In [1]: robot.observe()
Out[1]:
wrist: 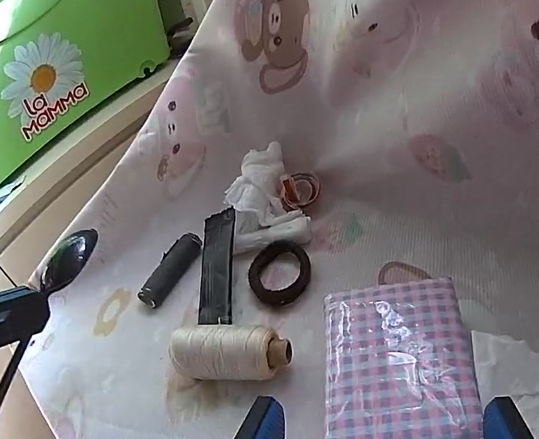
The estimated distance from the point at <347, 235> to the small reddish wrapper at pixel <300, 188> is 1.8 inches.
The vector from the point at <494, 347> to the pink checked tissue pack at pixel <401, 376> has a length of 1.4 inches.
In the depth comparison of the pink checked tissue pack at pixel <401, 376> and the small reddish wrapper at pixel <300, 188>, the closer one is the pink checked tissue pack.
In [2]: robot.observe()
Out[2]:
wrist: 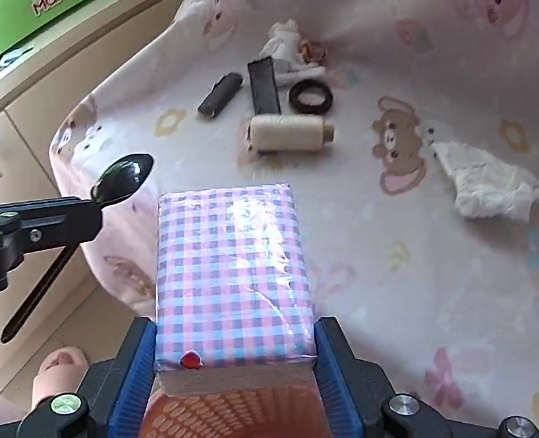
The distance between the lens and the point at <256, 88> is 11.9 inches.
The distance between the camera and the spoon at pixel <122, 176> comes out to 7.3 inches.
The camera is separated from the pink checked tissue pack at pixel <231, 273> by 5.0 inches.
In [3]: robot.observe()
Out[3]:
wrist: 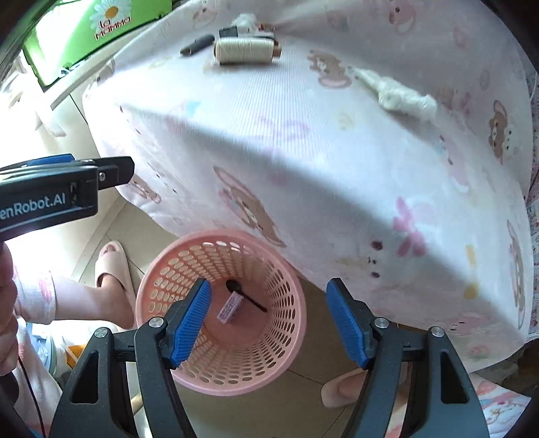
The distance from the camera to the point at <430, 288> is 3.5 inches.
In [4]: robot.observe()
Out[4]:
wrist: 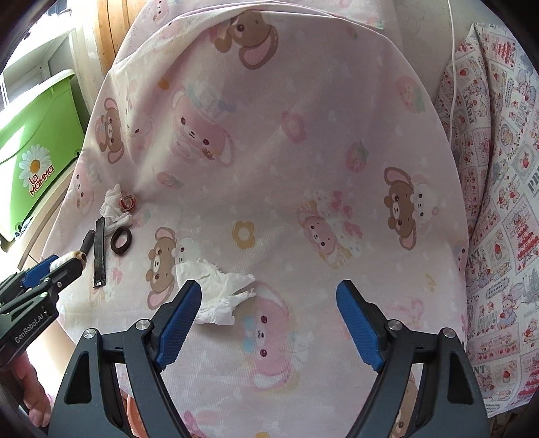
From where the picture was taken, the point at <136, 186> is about 9.6 inches away.
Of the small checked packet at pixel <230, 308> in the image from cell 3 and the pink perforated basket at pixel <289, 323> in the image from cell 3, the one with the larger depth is the small checked packet.
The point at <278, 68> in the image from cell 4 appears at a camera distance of 4.5 inches.
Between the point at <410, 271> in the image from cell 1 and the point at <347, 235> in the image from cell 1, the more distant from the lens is the point at <347, 235> in the image from cell 1.
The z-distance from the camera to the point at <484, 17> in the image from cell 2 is 9.2 inches.
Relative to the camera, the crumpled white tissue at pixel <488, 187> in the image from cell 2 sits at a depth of 8.0 inches.
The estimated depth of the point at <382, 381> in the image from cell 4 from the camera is 1.7 inches.
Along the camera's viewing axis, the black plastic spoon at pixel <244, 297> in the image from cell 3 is 17.8 inches out.
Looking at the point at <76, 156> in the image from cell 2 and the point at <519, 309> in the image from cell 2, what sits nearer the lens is the point at <519, 309> in the image from cell 2.
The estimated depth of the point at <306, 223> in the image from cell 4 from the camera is 8.4 inches.
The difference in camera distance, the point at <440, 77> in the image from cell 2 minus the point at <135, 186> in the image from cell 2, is 4.2 inches.
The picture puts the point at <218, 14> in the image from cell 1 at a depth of 10.6 inches.
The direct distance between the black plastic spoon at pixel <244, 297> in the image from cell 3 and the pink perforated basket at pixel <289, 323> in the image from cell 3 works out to 7.1 inches.
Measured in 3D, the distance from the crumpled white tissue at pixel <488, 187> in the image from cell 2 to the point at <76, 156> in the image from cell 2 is 11.7 inches.
